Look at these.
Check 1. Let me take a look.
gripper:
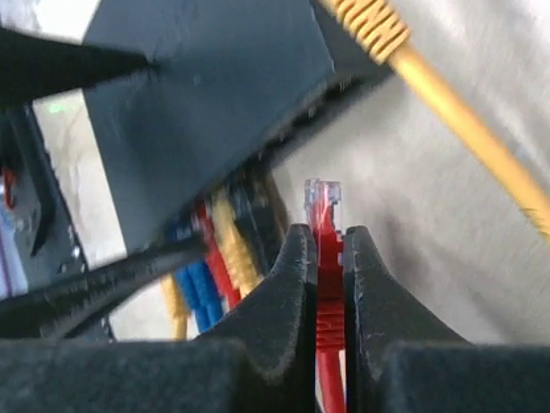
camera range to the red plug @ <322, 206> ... 142 mm
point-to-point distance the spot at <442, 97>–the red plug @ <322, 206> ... 43 mm
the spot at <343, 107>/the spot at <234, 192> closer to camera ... the spot at <343, 107>
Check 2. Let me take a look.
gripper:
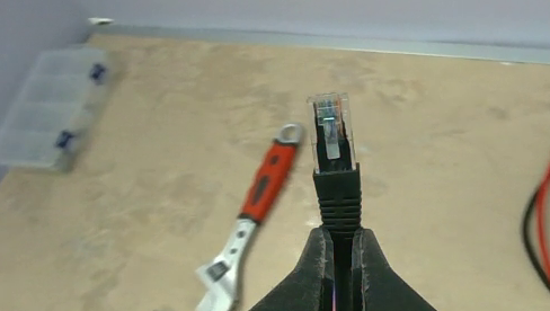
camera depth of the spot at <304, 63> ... 670 mm
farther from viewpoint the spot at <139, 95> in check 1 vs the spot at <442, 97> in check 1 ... the spot at <139, 95> in check 1
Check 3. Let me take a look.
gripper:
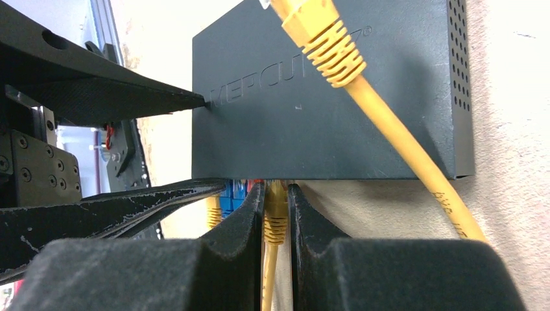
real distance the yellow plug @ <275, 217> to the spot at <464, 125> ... 91 mm
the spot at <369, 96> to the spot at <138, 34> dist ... 367 mm
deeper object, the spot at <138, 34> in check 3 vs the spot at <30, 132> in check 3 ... the spot at <138, 34> in check 3
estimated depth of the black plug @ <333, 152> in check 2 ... 136 mm
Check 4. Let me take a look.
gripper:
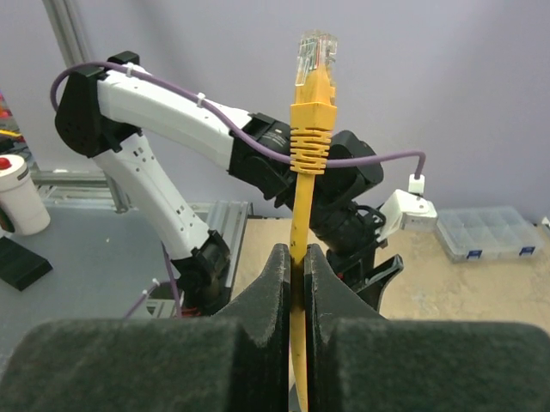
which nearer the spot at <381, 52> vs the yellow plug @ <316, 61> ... the yellow plug @ <316, 61>
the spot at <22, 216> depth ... 822 mm
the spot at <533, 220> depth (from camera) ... 895 mm
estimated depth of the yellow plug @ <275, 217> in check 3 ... 143 mm
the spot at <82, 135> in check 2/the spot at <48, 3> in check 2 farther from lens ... the spot at <48, 3> in check 2
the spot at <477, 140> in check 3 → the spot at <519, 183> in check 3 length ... 19 mm
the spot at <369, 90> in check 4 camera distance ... 729 mm
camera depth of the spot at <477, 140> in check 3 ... 99 mm
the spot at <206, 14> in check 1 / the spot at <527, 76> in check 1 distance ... 99 mm
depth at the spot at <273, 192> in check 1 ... 202 mm
